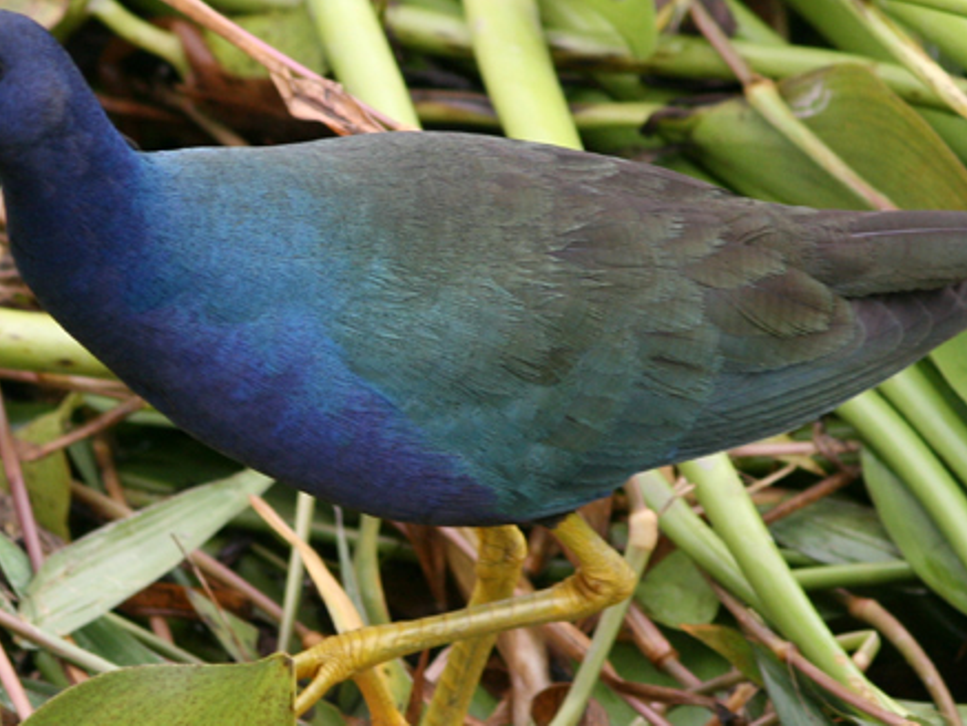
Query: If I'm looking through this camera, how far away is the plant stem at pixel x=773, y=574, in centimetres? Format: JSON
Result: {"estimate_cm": 53.5}
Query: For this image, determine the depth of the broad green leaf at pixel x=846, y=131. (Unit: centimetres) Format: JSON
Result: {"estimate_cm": 59.1}
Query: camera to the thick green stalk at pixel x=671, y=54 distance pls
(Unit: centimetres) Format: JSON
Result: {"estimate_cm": 63.1}
